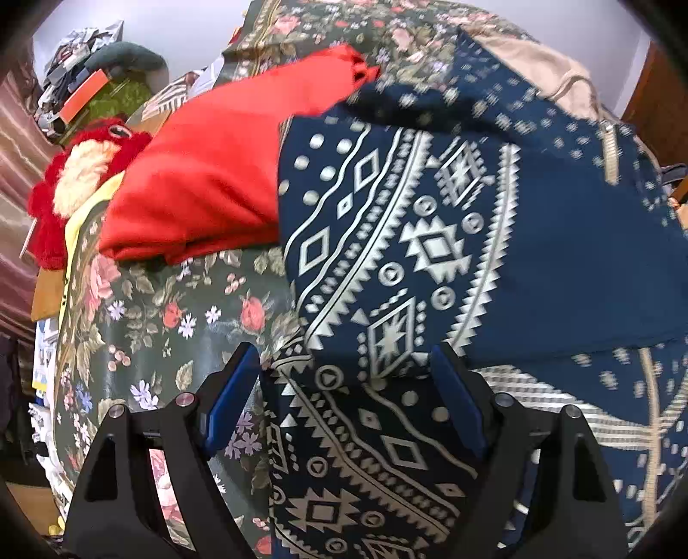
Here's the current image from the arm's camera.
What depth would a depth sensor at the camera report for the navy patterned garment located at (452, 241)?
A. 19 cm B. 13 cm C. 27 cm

B. 13 cm

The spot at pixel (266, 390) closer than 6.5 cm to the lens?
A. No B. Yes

A. No

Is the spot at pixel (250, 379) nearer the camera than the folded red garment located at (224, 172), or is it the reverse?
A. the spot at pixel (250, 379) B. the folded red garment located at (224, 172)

A. the spot at pixel (250, 379)

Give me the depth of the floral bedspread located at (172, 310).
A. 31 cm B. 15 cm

B. 15 cm

